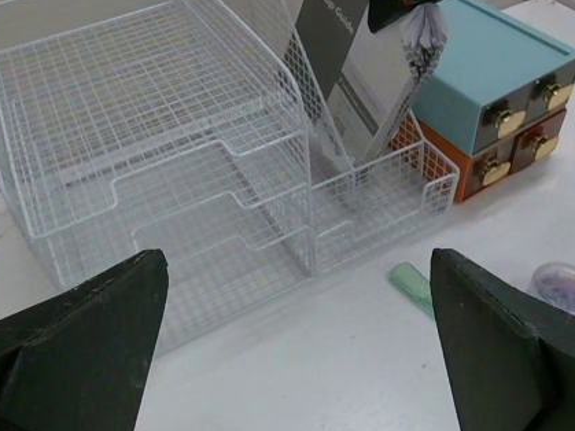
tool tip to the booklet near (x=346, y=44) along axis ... 15.2 in.
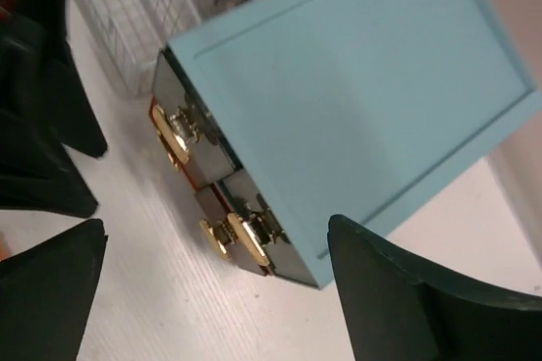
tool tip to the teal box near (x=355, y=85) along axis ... 4.6 in.
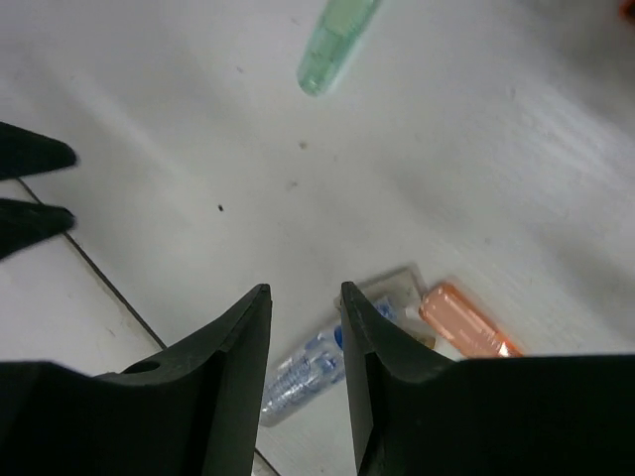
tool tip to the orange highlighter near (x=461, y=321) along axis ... 1.1 in.
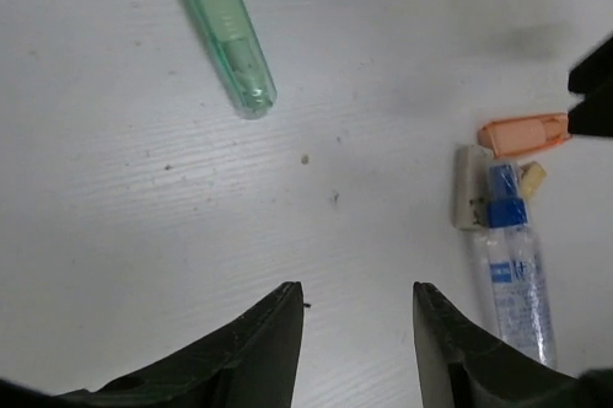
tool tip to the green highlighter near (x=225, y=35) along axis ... 5.9 in.
